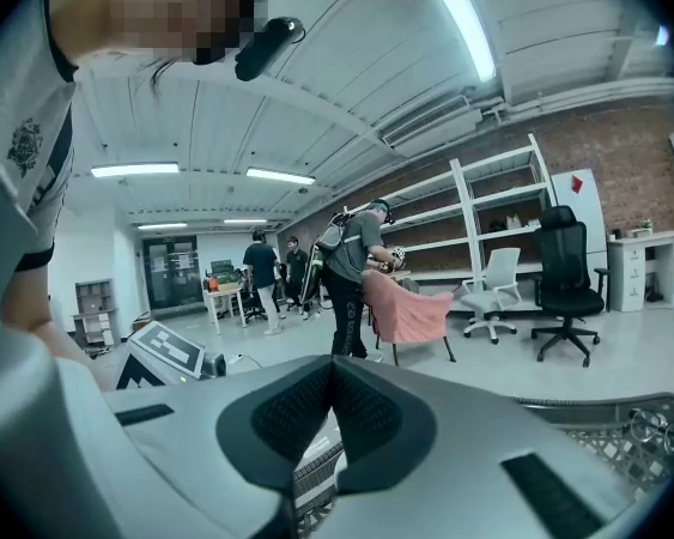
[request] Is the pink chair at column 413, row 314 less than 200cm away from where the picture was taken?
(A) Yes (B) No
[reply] (A) Yes
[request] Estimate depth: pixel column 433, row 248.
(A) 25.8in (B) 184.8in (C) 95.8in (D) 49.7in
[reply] (C) 95.8in
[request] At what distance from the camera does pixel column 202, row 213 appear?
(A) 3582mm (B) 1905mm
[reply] (A) 3582mm
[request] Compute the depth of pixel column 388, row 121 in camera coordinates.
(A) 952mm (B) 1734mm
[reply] (B) 1734mm
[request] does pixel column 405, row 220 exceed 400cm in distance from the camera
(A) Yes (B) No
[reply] (B) No
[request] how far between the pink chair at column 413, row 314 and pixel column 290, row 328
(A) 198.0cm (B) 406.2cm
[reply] (A) 198.0cm
